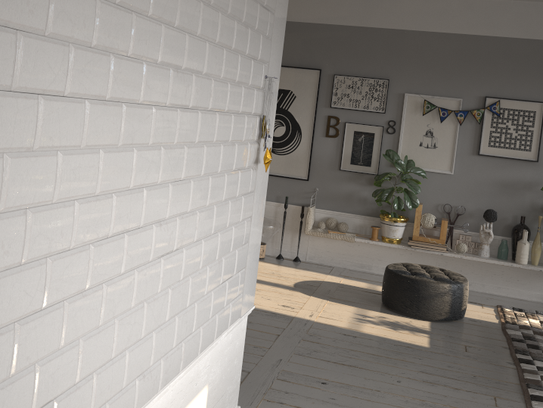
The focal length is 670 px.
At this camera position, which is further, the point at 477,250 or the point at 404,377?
the point at 477,250

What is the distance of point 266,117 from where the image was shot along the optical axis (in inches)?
125

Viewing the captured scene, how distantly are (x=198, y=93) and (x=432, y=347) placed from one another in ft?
11.5

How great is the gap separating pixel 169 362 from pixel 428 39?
5507 millimetres

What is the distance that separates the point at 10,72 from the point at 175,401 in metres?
1.66

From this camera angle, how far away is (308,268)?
719cm

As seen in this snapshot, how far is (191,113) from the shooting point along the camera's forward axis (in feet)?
7.24

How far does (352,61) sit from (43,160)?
20.0ft

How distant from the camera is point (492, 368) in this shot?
483 cm

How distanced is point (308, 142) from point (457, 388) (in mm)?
3588

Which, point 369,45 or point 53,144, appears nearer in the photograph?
point 53,144

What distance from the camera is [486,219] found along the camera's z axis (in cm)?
683

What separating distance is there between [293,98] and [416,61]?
4.49ft

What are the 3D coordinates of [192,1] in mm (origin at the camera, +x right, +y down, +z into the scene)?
(-250, -640, 2058)

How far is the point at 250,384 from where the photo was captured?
158 inches

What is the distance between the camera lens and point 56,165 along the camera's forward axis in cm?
146

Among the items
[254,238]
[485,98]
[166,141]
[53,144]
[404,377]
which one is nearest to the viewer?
[53,144]

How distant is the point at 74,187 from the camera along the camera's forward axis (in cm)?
155

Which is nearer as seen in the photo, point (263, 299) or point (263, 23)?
point (263, 23)

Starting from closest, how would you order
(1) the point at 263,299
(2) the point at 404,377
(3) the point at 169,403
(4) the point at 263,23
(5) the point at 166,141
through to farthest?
1. (5) the point at 166,141
2. (3) the point at 169,403
3. (4) the point at 263,23
4. (2) the point at 404,377
5. (1) the point at 263,299

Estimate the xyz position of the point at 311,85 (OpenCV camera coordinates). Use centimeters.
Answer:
(45, -130, 729)

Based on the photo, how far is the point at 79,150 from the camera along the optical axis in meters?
1.56

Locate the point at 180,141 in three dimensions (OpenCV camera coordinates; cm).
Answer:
(-29, -20, 215)
